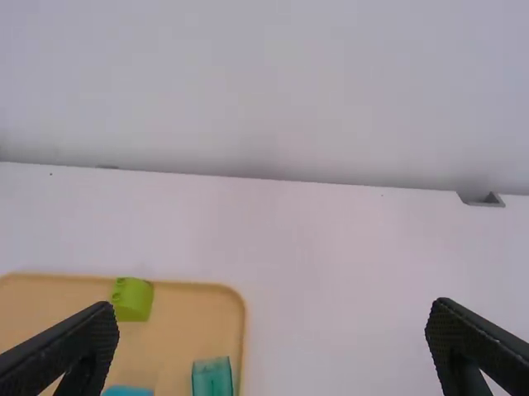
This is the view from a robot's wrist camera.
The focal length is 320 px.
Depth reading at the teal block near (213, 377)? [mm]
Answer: About 276 mm.
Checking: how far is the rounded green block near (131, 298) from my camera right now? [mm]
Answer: Roughly 309 mm.
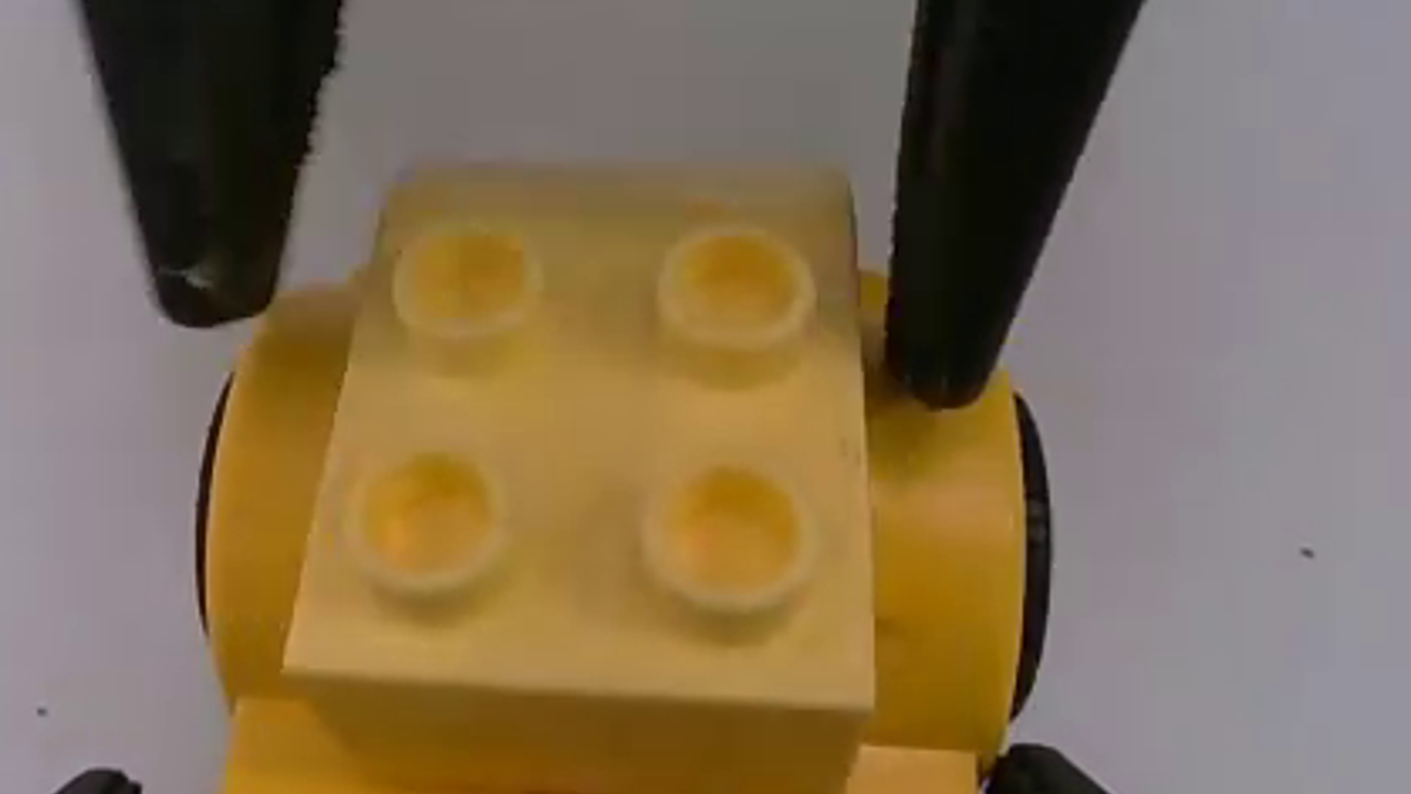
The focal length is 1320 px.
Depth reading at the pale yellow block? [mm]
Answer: About 80 mm.
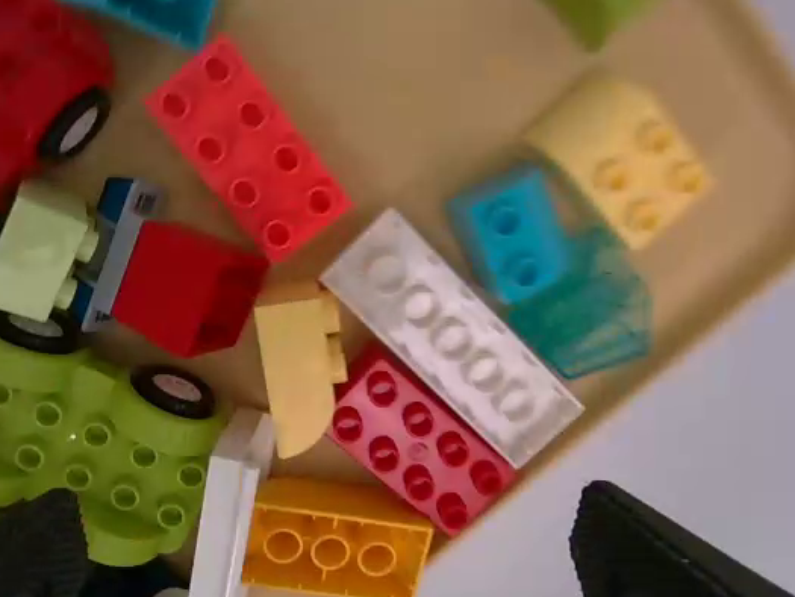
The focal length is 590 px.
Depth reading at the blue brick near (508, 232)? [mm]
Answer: About 174 mm.
